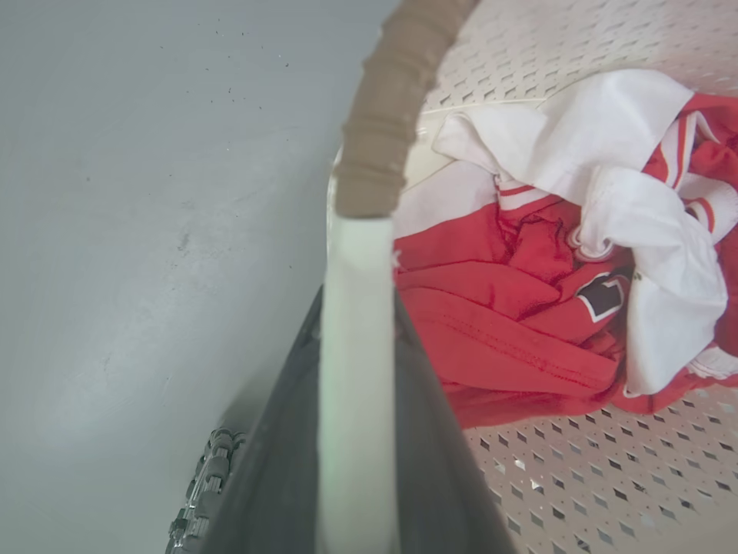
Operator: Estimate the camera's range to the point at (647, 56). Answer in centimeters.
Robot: 18.3cm
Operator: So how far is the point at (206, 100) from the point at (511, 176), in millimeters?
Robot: 181mm
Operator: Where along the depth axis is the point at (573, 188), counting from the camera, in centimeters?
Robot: 20.4cm
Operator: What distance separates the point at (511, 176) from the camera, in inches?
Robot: 8.6in
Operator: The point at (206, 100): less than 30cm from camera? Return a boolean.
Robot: true
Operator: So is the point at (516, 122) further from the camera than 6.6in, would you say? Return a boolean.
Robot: true
